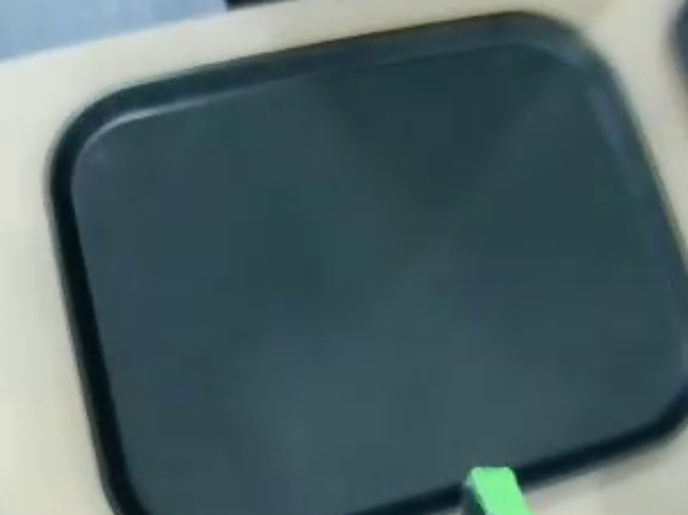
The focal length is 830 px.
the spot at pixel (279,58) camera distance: 460 millimetres
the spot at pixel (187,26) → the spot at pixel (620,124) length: 268 millimetres
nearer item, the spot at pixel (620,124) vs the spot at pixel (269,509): The spot at pixel (269,509)
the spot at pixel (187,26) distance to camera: 475 millimetres
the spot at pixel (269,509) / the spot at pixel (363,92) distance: 238 millimetres
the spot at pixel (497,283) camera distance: 450 millimetres
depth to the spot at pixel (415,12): 497 millimetres
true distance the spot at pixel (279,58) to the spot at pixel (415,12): 98 millimetres
